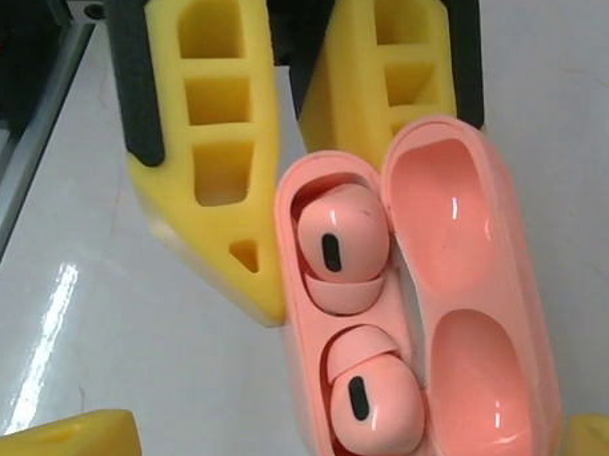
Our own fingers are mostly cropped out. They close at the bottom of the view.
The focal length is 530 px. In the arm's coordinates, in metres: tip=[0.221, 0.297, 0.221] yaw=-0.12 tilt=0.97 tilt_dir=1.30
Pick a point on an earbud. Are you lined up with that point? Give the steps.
Earbud: at (376, 399)
Spot straight below the gripper: (350, 436)
Gap right in the image ≈ 0.001 m
Gap up in the image ≈ 0.002 m
Image right, in the arm's axes = (cos(yaw), sin(yaw)) = (cos(-0.12), sin(-0.12)) = (0.993, -0.120)
Image up, in the arm's axes = (-sin(yaw), cos(yaw)) = (0.120, 0.993)
Move = gap right × image right + gap up × image up = 0.001 × (0.993, -0.120) + 0.002 × (0.120, 0.993) = (0.001, 0.002) m
New position = tip + move = (0.221, 0.297) + (0.001, 0.002) = (0.222, 0.299) m
Distance to move = √(0.001² + 0.002²) = 0.002 m
Lined up (within 0.02 m)? 0.002 < 0.02, so yes
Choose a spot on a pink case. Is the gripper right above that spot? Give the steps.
Pink case: at (444, 188)
Spot straight below the gripper: (350, 436)
Gap right in the image ≈ 0.009 m
Gap up in the image ≈ 0.034 m
Image right, in the arm's axes = (cos(yaw), sin(yaw)) = (cos(-0.12), sin(-0.12)) = (0.993, -0.120)
Image up, in the arm's axes = (-sin(yaw), cos(yaw)) = (0.120, 0.993)
Move = gap right × image right + gap up × image up = 0.009 × (0.993, -0.120) + 0.034 × (0.120, 0.993) = (0.013, 0.033) m
New position = tip + move = (0.221, 0.297) + (0.013, 0.033) = (0.234, 0.330) m
Distance to move = √(0.013² + 0.033²) = 0.035 m
Lined up (within 0.02 m)? 0.035 ≥ 0.02, so no
